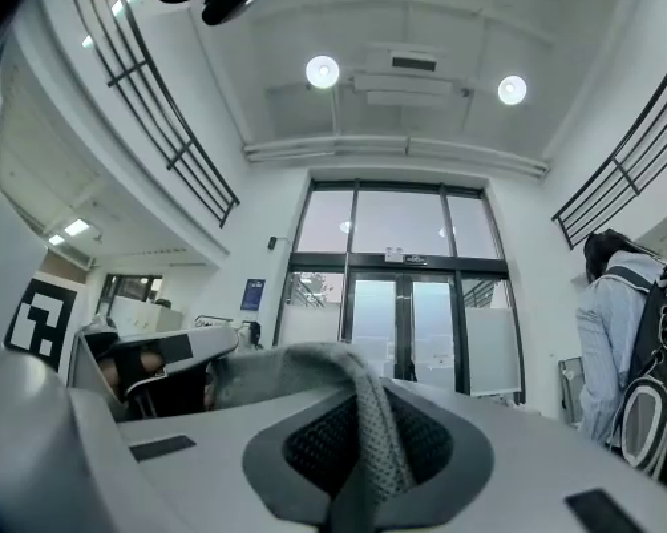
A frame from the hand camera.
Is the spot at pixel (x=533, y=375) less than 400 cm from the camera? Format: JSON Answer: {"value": true}
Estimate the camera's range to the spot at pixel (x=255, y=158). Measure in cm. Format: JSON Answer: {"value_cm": 372.8}
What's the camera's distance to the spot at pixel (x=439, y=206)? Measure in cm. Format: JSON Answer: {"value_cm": 329.1}
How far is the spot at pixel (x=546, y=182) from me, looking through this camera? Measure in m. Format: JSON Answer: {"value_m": 2.610}
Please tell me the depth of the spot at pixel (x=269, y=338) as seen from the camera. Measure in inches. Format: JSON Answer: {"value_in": 100.7}
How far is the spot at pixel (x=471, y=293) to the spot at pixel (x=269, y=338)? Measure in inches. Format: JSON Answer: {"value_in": 115.4}
